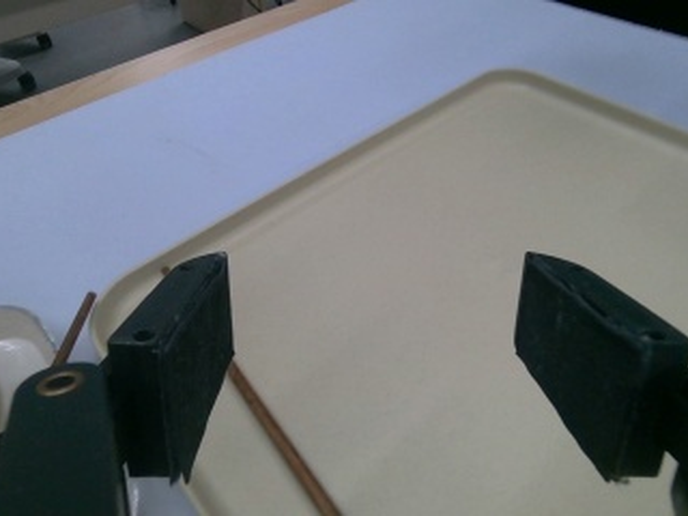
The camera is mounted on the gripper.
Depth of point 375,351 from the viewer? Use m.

Roughly 0.227 meters.

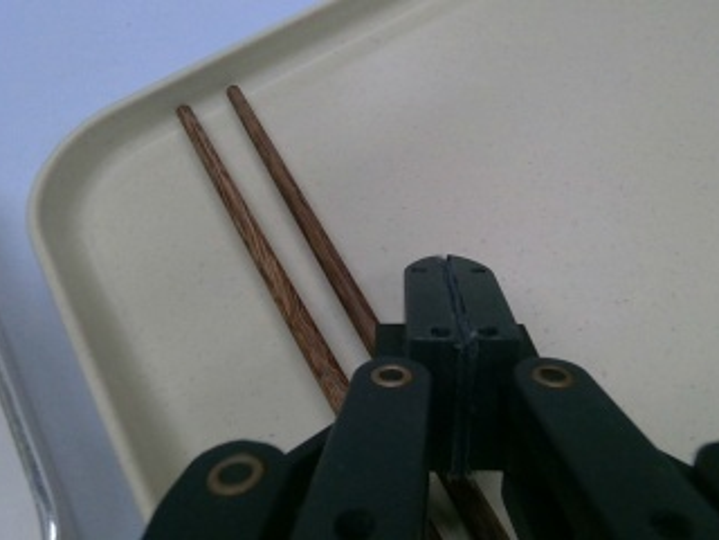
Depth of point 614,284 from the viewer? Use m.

Roughly 0.114 meters.

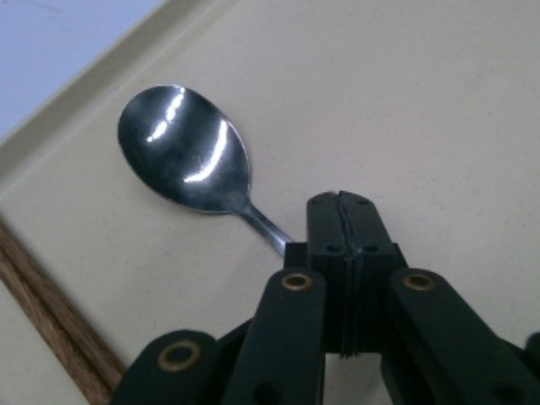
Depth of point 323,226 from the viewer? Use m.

Roughly 0.087 meters.

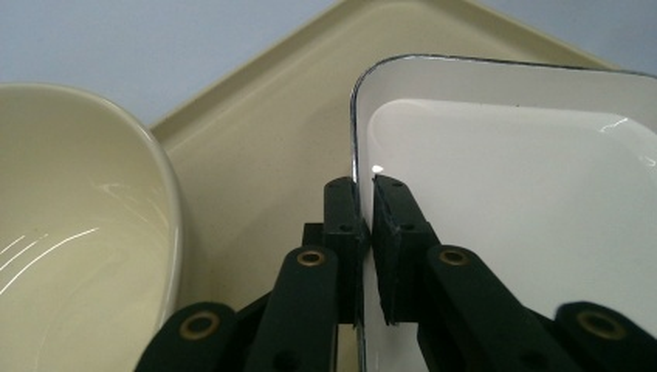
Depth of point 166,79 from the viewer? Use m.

Roughly 0.189 meters.

